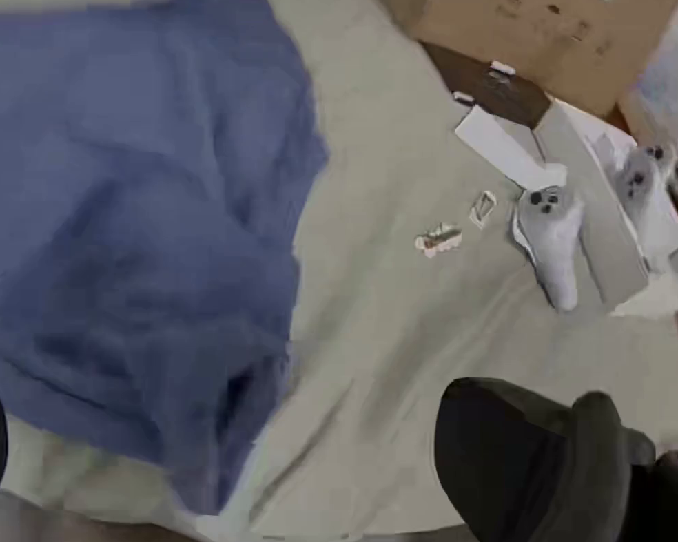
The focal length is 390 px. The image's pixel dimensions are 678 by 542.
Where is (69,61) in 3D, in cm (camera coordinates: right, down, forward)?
(-25.6, -20.4, 27.8)

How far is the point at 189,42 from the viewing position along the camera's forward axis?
336mm

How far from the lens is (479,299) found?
322mm

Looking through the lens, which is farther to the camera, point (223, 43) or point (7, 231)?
point (223, 43)

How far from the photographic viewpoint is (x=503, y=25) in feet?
1.745

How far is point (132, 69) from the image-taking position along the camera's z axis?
0.299 metres

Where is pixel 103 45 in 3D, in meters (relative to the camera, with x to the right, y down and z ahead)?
(-0.231, -0.231, 0.300)

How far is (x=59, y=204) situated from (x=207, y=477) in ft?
0.682

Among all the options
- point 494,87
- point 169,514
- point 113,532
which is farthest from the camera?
point 494,87

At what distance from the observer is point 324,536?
0.201 metres

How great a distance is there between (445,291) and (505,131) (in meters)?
0.283

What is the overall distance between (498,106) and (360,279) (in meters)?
0.393

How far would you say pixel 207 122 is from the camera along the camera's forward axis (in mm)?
298

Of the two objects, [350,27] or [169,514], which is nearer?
[169,514]

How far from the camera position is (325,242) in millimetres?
295

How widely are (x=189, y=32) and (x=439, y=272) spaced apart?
351mm

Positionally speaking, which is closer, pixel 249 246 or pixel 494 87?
pixel 249 246

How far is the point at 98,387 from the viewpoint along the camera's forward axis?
0.611 feet

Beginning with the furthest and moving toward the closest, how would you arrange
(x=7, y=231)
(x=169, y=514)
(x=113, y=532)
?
(x=7, y=231) > (x=169, y=514) > (x=113, y=532)

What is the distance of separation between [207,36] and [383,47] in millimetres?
261

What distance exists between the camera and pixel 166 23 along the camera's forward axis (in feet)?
1.120

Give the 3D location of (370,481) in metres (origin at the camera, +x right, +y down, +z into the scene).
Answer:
(0.026, 0.128, 0.224)

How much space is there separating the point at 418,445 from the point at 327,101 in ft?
1.069
